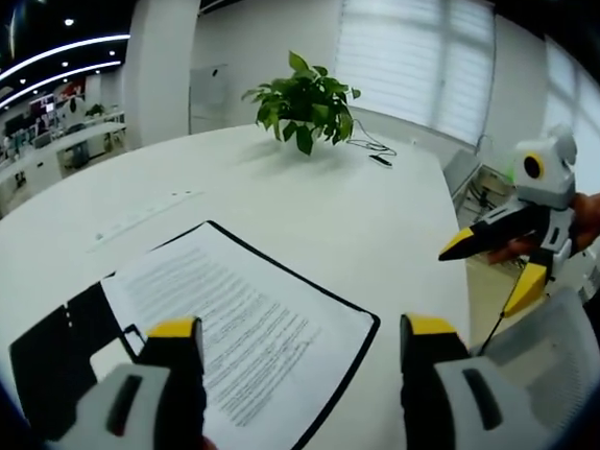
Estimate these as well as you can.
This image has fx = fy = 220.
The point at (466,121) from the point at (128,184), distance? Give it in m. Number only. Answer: 2.527
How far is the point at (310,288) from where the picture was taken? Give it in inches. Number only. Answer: 10.5
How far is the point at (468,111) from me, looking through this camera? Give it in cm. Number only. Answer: 146.1
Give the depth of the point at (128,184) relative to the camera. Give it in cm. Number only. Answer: 46.1
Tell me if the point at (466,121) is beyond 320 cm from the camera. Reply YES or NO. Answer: NO
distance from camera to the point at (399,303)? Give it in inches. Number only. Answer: 10.5
